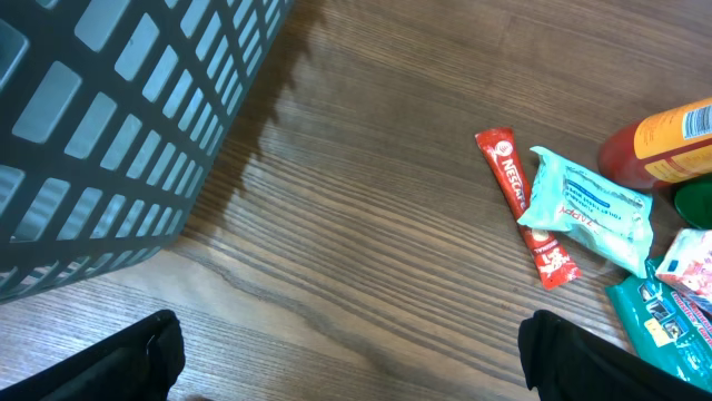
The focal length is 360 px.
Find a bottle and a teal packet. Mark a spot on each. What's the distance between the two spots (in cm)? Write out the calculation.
Bottle: at (656, 154), depth ≈ 28.4 cm
Teal packet: at (582, 206), depth ≈ 30.3 cm
Difference in the image plane ≈ 6.4 cm
Depth difference = 30.3 − 28.4 = 1.9 cm
Total distance = √(difference in the image plane² + depth difference²) = √(6.4² + 1.9²) = 6.7 cm
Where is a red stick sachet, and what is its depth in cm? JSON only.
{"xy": [557, 267], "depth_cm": 31.7}
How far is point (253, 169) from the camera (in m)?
0.326
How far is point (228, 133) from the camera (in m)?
0.329
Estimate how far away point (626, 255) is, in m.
0.303
